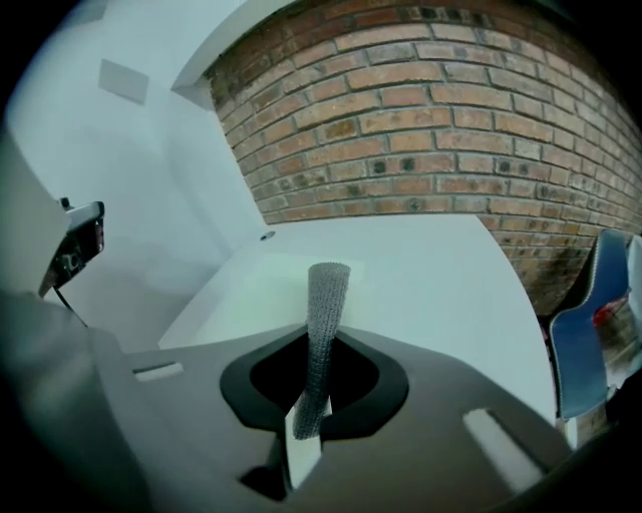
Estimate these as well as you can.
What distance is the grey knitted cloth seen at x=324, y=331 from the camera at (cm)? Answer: 8.3 cm
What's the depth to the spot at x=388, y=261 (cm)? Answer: 31.2 cm
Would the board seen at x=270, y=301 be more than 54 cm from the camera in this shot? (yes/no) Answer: no
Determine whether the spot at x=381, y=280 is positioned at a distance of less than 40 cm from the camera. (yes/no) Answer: yes
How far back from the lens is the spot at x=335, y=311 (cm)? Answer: 8.5 cm
